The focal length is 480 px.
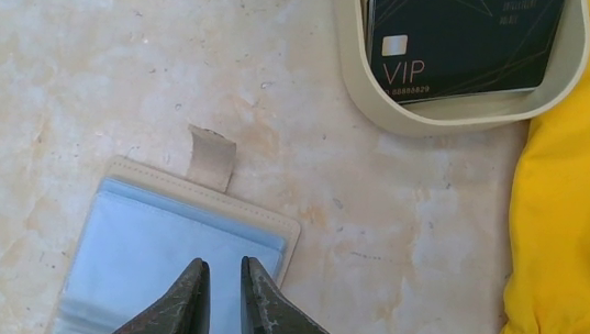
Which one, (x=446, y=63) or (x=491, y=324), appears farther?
(x=491, y=324)

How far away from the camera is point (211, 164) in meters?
0.241

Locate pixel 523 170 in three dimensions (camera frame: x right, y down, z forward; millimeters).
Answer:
(108, 2, 241)

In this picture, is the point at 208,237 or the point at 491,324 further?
the point at 491,324

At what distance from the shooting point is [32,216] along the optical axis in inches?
8.90

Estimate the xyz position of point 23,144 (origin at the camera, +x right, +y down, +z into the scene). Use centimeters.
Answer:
(-13.9, -1.2, 22.9)

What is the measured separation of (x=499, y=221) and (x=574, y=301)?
50 mm

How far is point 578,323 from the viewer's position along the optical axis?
0.235m

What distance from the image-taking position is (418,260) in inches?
9.86

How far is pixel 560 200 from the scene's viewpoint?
0.245 m

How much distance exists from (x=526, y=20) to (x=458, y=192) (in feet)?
0.280

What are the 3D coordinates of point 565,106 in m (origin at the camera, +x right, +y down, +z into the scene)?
(0.122, -0.027, 0.235)

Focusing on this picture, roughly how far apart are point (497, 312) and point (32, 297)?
23.9cm

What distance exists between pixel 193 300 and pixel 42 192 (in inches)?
6.49

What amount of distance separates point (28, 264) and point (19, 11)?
5.15 inches

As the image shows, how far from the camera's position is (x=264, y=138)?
0.809 feet

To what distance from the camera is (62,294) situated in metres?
0.222

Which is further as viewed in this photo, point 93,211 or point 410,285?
point 410,285

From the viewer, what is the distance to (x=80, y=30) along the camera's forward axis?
24.0cm

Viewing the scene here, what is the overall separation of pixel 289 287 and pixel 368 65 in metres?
0.113

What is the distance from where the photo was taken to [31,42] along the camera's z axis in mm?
236
